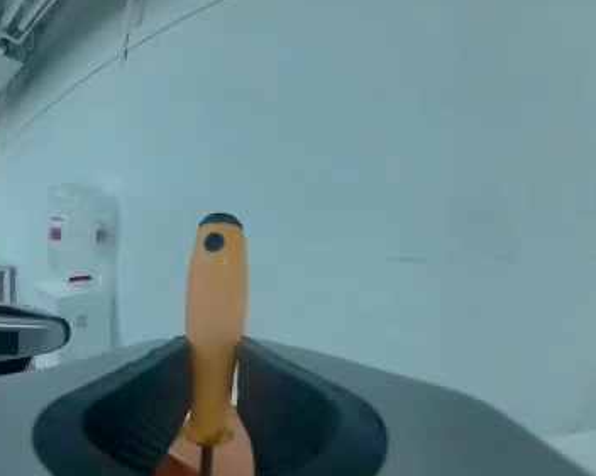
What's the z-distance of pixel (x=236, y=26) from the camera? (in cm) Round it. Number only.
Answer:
81
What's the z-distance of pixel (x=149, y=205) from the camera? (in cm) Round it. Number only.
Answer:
91
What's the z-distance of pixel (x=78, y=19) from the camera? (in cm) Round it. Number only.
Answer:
117
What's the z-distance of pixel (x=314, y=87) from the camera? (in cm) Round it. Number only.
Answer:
75
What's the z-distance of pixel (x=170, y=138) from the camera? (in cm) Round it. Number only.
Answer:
89
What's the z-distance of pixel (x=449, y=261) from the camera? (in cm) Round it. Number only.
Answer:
67
